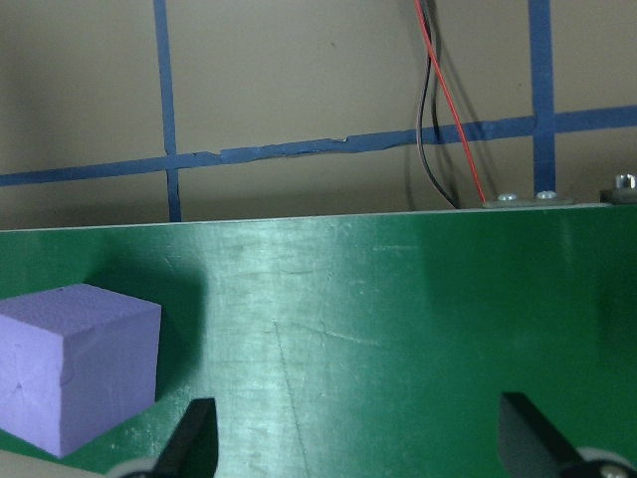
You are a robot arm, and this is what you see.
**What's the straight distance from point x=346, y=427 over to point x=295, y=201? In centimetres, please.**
13.8cm

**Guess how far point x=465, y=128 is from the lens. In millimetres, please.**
250mm

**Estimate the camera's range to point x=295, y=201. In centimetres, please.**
29.1cm

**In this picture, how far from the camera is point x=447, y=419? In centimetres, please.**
19.8cm

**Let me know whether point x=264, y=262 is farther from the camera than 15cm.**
yep

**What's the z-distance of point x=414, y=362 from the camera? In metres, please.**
0.201m

